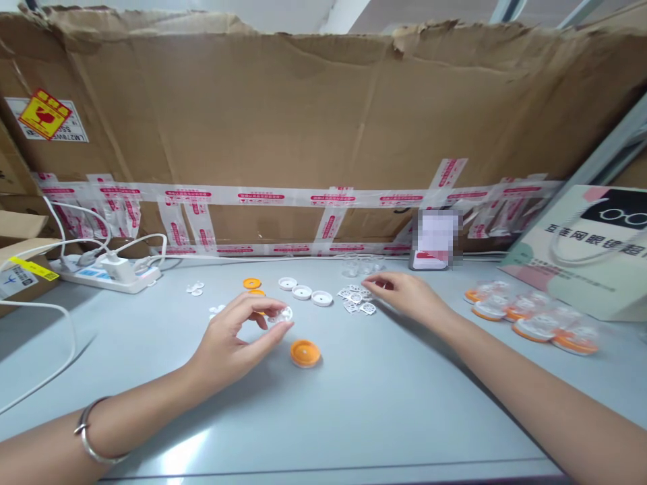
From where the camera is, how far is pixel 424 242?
1.682 ft

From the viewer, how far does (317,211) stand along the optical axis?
0.426m

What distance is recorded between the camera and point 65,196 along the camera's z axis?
0.960 feet

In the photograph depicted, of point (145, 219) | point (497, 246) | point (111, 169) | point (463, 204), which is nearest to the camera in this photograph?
point (111, 169)

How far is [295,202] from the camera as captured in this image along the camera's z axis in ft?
1.300

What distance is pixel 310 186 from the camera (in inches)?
15.17

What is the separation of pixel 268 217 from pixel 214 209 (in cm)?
10.9

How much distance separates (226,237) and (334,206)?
243 mm

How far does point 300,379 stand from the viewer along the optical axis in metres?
0.233

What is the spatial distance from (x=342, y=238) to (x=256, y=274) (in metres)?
0.225

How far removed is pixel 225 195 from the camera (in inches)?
14.02

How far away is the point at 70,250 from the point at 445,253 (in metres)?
0.797

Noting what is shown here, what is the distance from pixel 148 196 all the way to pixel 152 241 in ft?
0.470

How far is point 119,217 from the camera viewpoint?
343mm

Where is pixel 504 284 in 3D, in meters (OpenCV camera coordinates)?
(0.291, 0.093, 0.449)

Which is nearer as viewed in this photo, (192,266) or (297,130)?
(297,130)

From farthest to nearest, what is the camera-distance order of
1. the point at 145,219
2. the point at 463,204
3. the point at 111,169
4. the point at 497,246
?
the point at 497,246
the point at 463,204
the point at 145,219
the point at 111,169

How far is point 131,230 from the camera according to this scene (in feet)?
1.149

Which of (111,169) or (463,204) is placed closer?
(111,169)

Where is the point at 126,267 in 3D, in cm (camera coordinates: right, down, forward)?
(-32.6, 5.6, 28.8)

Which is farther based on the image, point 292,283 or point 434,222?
point 434,222

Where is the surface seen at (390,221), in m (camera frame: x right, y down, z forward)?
(0.133, -0.058, 0.499)

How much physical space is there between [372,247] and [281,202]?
0.937 feet
